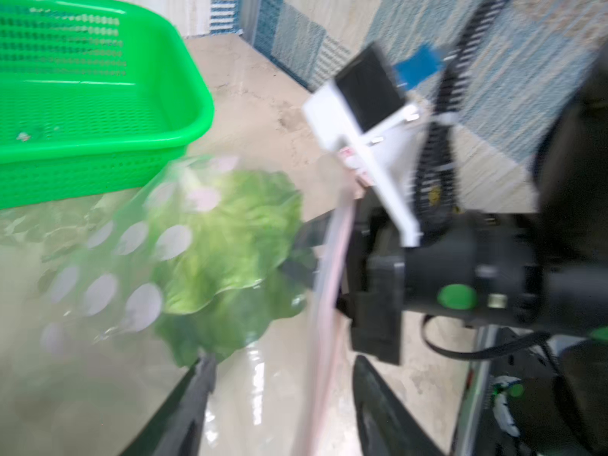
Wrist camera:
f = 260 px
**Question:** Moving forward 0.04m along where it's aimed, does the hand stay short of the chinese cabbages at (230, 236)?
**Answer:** yes

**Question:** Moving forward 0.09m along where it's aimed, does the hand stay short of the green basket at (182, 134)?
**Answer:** yes

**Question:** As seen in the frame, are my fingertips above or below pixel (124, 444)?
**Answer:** above

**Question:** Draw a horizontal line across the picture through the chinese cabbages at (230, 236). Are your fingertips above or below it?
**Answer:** below

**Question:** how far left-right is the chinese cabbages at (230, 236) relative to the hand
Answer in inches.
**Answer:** left 1.5in

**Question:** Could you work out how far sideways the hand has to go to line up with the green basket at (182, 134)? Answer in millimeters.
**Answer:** left 99mm

